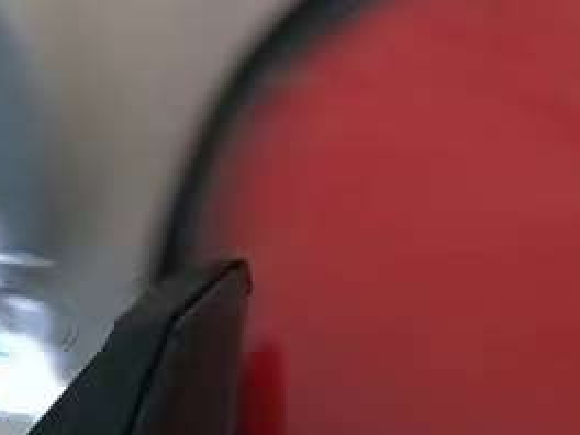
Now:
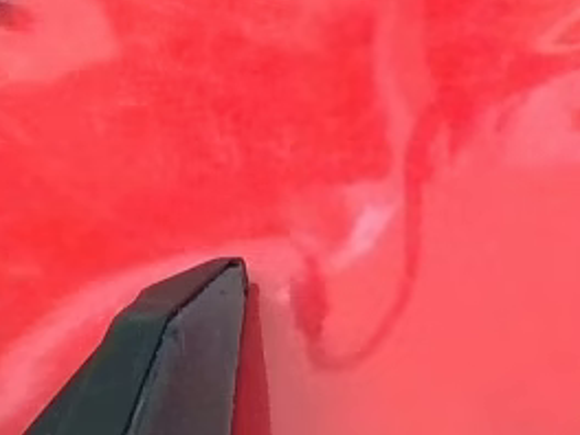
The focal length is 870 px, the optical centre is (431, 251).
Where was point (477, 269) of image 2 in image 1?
out of view
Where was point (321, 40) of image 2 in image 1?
out of view
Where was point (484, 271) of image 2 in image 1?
out of view
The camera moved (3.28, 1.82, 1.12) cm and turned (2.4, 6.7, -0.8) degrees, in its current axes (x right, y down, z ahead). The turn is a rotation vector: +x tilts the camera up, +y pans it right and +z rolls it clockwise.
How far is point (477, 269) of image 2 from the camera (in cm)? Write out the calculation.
Match in image 1: out of view, so can't triangulate
Estimated depth ≈ 13.3 cm
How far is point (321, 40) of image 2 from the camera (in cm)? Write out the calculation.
Match in image 1: out of view, so can't triangulate
Estimated depth ≈ 15.5 cm
